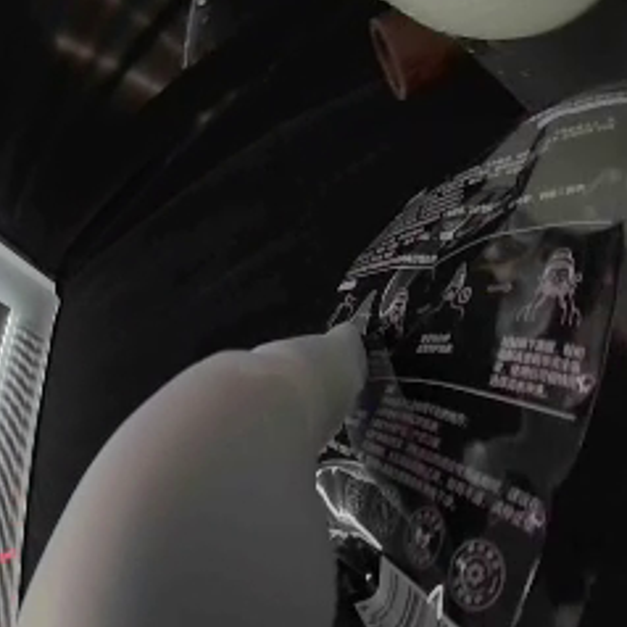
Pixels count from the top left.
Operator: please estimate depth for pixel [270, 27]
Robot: 106.2 centimeters
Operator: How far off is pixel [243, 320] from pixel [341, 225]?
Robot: 26.8 centimeters
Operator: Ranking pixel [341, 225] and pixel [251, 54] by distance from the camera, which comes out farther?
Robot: Pixel [251, 54]
